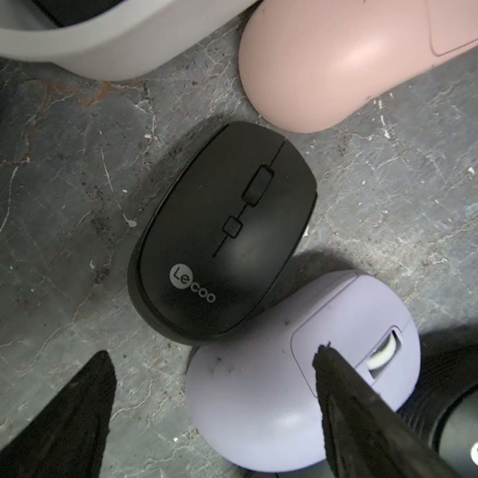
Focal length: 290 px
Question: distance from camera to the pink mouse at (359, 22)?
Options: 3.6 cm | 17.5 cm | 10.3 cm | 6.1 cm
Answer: 10.3 cm

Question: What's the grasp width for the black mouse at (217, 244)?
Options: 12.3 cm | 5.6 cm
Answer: 5.6 cm

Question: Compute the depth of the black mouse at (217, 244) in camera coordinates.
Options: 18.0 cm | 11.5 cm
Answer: 11.5 cm

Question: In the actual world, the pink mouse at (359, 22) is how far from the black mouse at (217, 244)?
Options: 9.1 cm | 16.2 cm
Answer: 9.1 cm

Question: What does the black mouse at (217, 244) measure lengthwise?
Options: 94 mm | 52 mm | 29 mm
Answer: 94 mm

